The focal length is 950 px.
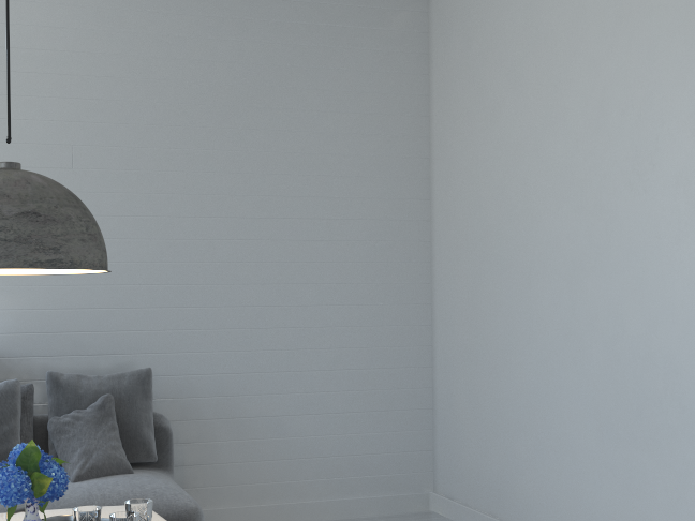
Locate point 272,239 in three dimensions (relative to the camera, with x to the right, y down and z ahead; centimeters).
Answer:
(-50, -14, 639)

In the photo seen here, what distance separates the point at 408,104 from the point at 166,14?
5.84 feet

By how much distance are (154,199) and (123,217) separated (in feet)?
0.76

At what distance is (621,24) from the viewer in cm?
486

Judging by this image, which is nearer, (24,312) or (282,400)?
(24,312)

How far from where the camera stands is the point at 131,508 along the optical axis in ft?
9.89

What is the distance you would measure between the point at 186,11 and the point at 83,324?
84.8 inches

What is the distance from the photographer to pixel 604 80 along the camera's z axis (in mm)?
4978

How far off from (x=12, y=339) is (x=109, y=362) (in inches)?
24.5

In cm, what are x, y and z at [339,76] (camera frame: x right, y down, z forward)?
(-6, -126, 662)

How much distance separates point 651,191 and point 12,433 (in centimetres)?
356

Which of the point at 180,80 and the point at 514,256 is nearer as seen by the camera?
the point at 514,256

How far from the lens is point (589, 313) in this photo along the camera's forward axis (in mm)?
5066

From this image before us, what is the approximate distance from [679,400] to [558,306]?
104cm

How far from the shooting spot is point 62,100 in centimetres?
593

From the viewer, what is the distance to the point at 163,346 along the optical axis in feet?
20.0

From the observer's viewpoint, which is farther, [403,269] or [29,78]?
[403,269]

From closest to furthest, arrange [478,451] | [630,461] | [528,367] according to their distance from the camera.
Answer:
[630,461]
[528,367]
[478,451]

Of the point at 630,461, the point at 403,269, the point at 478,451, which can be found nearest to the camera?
the point at 630,461

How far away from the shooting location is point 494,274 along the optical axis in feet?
19.6

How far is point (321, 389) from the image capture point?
255 inches

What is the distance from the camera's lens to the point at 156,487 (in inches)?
194

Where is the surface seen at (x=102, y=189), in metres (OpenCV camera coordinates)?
(-1.56, -0.46, 6.00)
